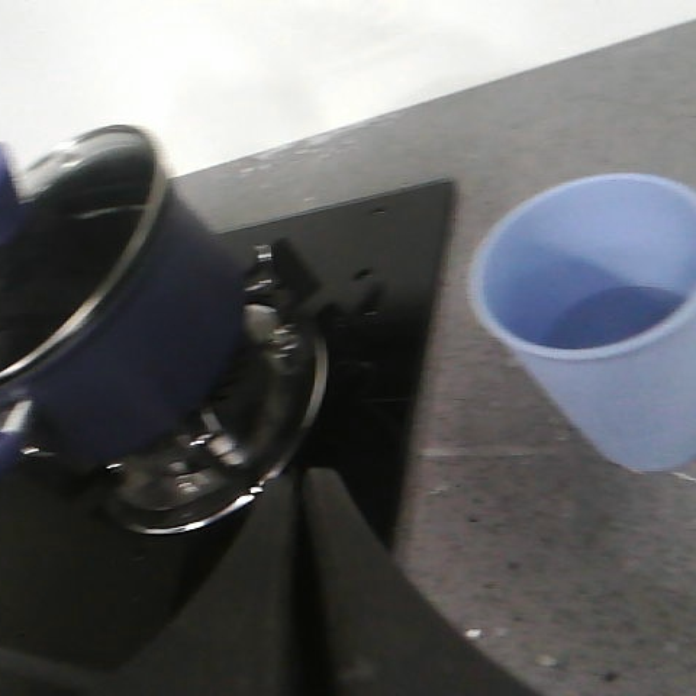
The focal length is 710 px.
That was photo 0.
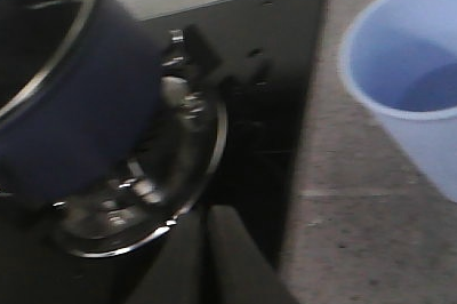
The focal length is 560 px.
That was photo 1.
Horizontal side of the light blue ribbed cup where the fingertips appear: left
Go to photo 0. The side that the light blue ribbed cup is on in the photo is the right.
